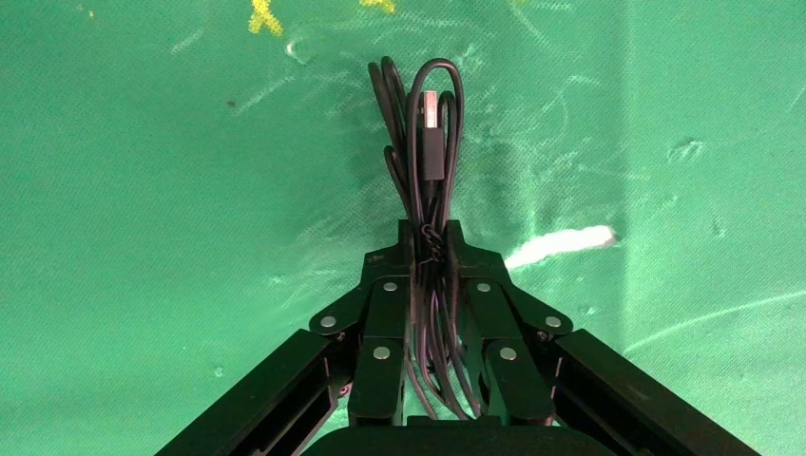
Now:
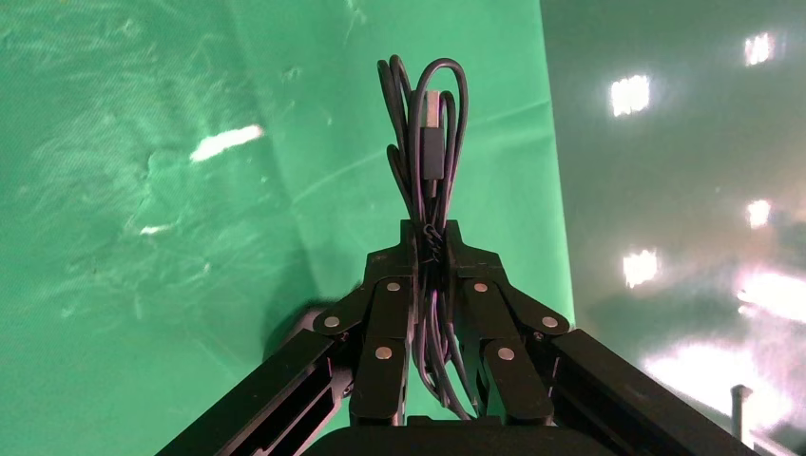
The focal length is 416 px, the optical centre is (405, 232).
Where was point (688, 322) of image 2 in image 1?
out of view
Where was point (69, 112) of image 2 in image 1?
[359, 180]
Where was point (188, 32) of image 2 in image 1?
[551, 70]
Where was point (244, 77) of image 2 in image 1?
[613, 148]
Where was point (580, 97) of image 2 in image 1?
out of view
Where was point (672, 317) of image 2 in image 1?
out of view
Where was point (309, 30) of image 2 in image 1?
[737, 78]
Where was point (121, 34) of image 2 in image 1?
[455, 68]
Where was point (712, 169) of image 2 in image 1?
out of view
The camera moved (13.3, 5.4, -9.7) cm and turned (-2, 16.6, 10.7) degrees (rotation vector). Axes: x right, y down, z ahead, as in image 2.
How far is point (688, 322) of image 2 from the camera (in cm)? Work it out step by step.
Match in image 1: out of view, so can't triangulate
Estimated depth ≈ 57.8 cm
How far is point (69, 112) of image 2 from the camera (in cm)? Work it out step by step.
Match in image 1: (359, 180)
Lens distortion: small
Corrected for the turn = (359, 180) rotated by (2, -16.6, -10.7) degrees = (218, 182)
Disparity in x = 218 − 69 = 149 px
Pixels from centre = 218 − 405 = -187 px
Depth = (focal length × move right − pixels from centre × move ahead) ÷ disparity = (416 × 13.3 − (-187) × (-9.7)) ÷ 149 = (5532.8 − 1813.9) ÷ 149 = 3718.9 ÷ 149 = 25.0 cm
